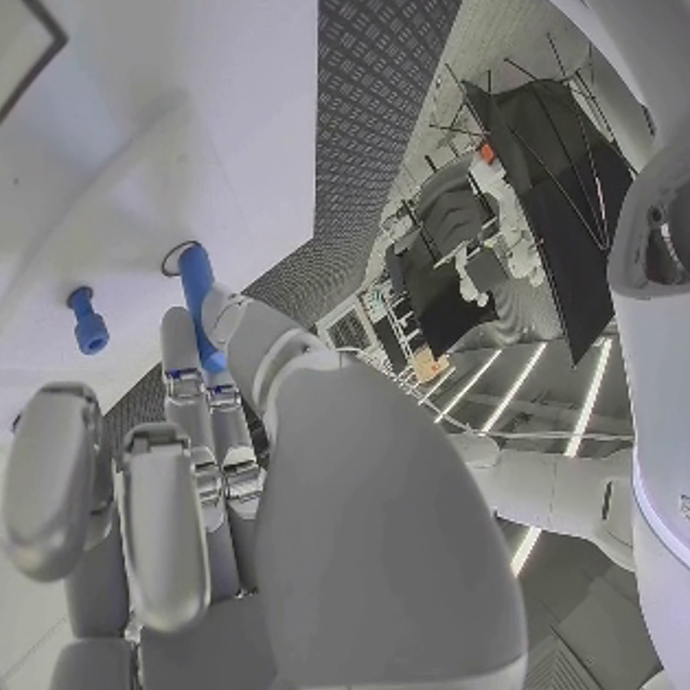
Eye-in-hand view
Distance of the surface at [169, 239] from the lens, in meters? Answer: 0.112m
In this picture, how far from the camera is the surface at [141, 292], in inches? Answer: 4.8in
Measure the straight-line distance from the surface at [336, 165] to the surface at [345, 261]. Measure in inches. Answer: 7.8in
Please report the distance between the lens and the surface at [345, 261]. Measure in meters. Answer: 0.376m
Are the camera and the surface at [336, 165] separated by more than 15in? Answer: no
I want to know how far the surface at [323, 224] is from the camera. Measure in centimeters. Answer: 23.7cm
